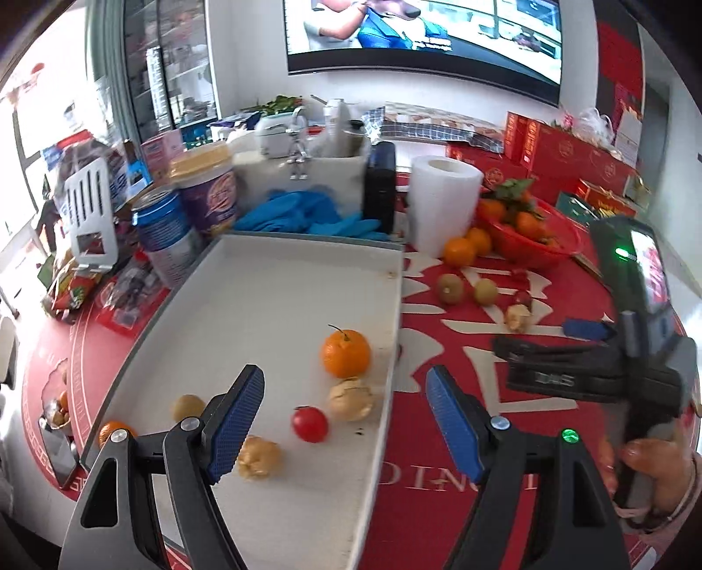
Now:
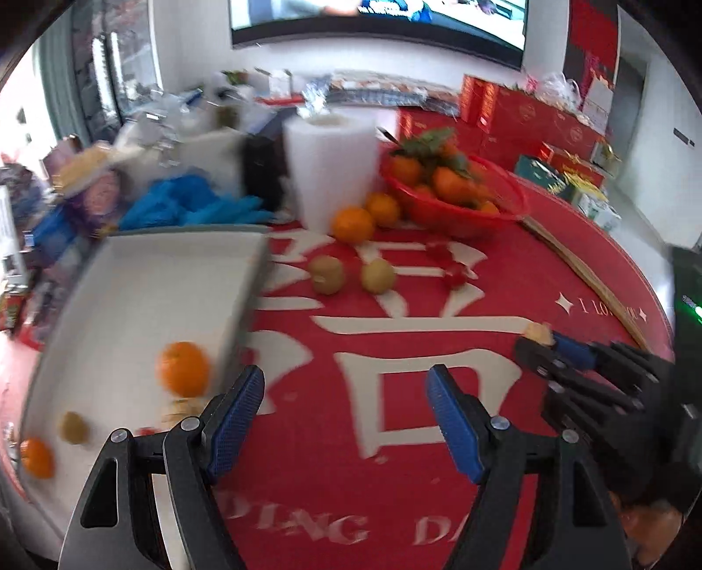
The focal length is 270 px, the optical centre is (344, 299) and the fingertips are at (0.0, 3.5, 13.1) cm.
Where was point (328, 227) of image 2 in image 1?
[439, 252]
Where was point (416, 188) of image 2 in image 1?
[504, 226]
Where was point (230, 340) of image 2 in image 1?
[398, 330]
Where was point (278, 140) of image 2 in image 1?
[396, 173]
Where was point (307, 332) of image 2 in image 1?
[438, 331]
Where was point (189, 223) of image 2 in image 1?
[321, 233]
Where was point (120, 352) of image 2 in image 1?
[253, 342]
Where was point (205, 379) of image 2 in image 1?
[368, 364]
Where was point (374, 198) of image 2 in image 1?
[471, 231]
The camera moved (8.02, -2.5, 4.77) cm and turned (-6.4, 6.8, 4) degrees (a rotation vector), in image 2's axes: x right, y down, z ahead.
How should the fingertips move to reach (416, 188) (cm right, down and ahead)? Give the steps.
In image 1: (504, 226)
Lens distortion: too large to triangulate
Depth by eye ≈ 23.5 cm
Right of the camera ≈ 6.8 cm
Down from the camera ≈ -10.5 cm
From the fingertips = (right, down, depth) - fingertips = (6.8, -10.5, 23.5) - (0.0, 3.5, 13.1) = (6.8, -14.0, 10.4) cm
Between the fingers? no
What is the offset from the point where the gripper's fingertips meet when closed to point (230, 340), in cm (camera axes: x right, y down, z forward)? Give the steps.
In image 1: (398, 330)
Lens distortion: small
With the camera's turn undone = (398, 330) rotated by (6.4, -6.8, -4) degrees = (366, 297)
Disparity in x = 366 - 230 = 136 px
Pixels from centre = 366 - 344 = 22 px
Depth = (focal length * move right - pixels from centre * move ahead) / disparity = (270 * 8.02 - 22 * 4.77) / 136 = (2165.4 - 104.94) / 136 = 2060.46 / 136 = 15.2 cm
Right of the camera ≈ -6.9 cm
Down from the camera ≈ 2.5 cm
From the fingertips = (right, down, depth) - fingertips = (-6.9, 2.5, 15.2) - (0.0, 3.5, 13.1) = (-6.9, -1.0, 2.1) cm
Between the fingers? no
